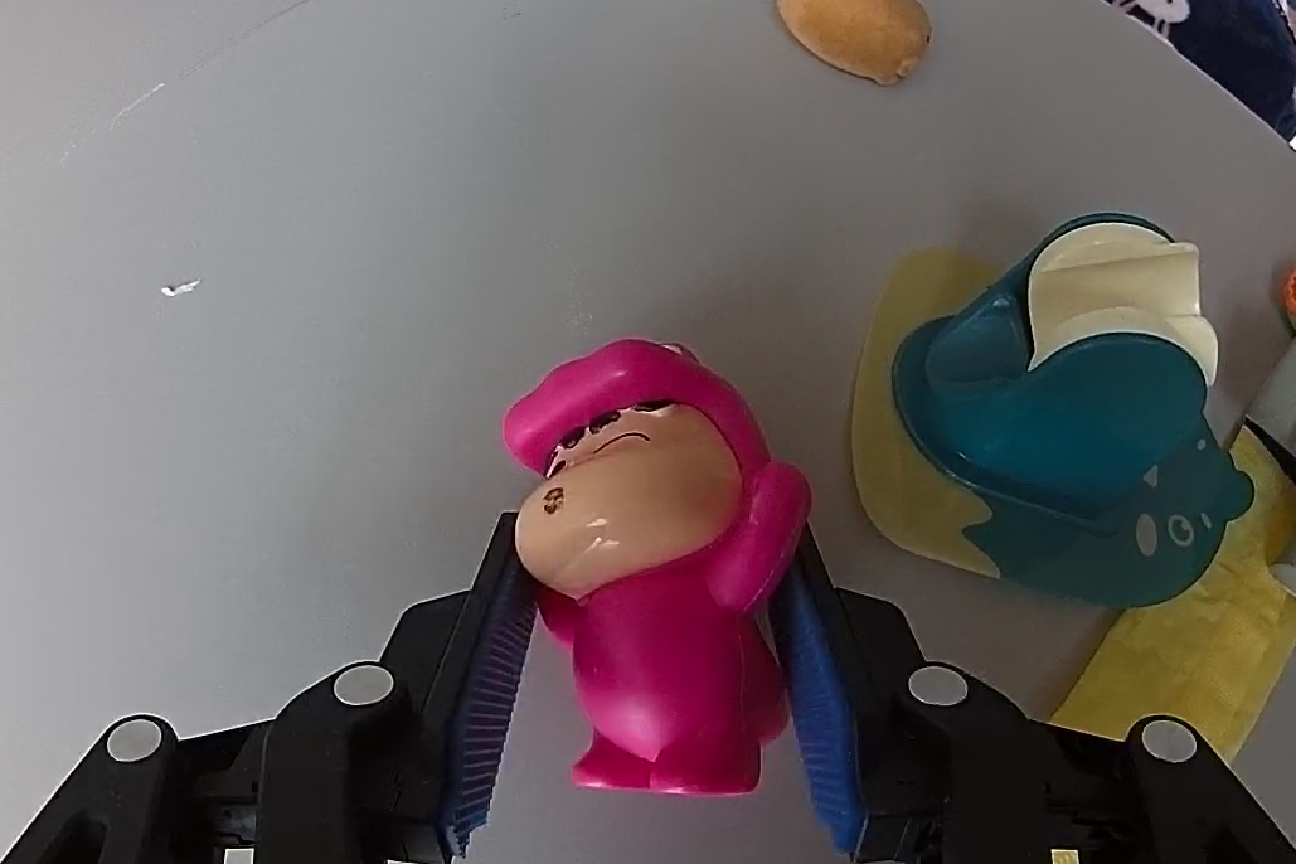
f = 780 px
Input: Can you estimate how wide the pink toy @ (663, 520) actually is?
(a) 33 mm
(b) 22 mm
Output: a
Input: Is the teal toy @ (1054, 396) farther from the camera than the pink toy @ (663, 520), or is it the other way around?
(a) the pink toy
(b) the teal toy
Output: b
